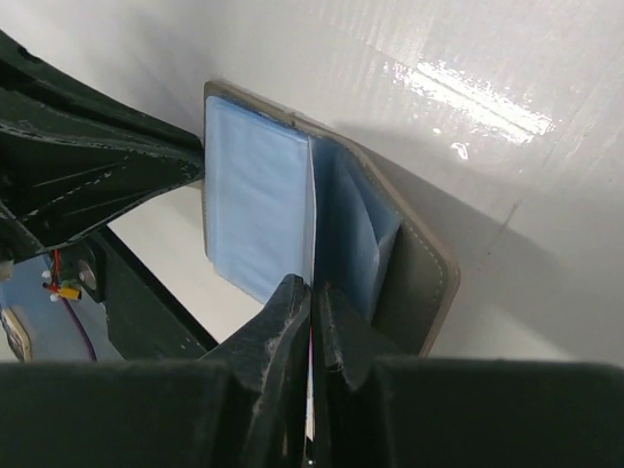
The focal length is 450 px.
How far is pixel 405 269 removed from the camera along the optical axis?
16.4 cm

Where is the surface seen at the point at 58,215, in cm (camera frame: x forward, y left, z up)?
(19.5, 11.0, 0.8)

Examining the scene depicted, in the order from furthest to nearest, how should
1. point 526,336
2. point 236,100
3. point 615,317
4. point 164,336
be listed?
1. point 164,336
2. point 236,100
3. point 526,336
4. point 615,317

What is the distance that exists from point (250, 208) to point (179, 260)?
0.113 metres

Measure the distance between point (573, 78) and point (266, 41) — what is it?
11.2 centimetres

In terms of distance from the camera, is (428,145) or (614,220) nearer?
(614,220)

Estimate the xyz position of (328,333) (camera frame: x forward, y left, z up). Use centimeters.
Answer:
(9.3, -0.3, -2.0)

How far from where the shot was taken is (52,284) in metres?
0.440

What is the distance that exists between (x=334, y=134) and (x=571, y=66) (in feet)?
0.271

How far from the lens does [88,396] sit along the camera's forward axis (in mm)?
32

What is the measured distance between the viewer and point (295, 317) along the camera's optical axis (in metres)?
0.102

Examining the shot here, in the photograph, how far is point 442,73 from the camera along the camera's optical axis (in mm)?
135

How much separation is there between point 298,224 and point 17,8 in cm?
28.9

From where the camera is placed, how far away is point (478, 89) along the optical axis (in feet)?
0.425

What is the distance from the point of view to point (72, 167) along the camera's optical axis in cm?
18.2

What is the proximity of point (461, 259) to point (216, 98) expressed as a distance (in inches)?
4.73

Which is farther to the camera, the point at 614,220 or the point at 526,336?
the point at 526,336

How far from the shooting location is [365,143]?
6.42 inches

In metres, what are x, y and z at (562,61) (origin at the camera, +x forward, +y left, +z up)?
(0.113, -0.064, 0.044)

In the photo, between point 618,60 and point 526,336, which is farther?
point 526,336

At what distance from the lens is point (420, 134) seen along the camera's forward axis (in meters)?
0.147

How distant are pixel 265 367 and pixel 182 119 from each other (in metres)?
0.189

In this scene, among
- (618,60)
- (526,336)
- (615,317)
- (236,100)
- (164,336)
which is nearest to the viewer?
(618,60)
